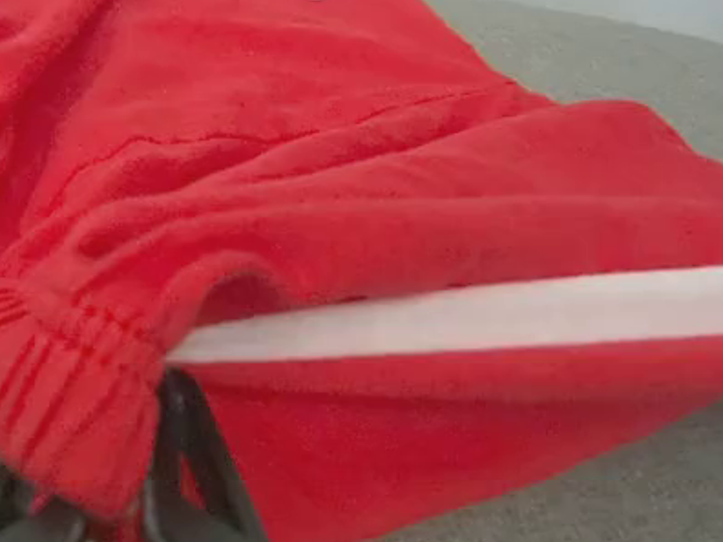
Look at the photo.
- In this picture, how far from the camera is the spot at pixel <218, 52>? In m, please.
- 0.212 meters
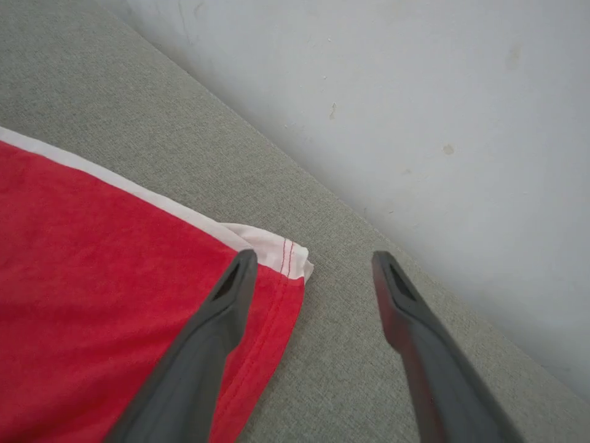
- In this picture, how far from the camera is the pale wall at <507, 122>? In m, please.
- 0.224 meters
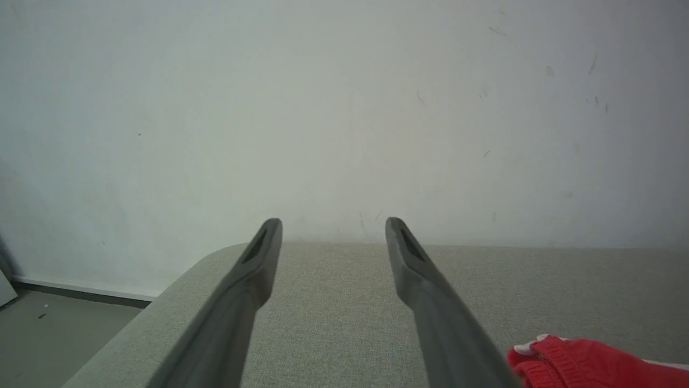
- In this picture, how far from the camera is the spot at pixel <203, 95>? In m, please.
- 0.533 meters
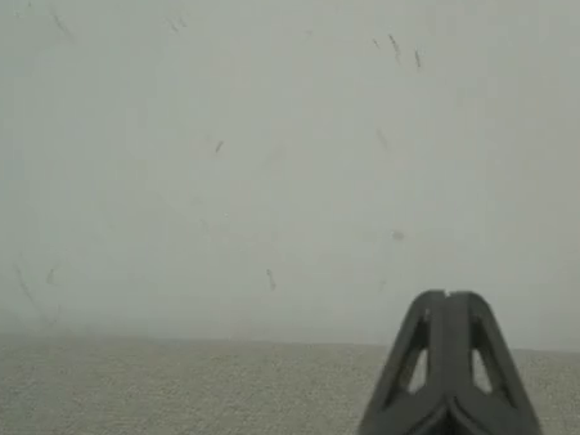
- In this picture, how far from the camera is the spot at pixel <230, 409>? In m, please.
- 0.413 meters
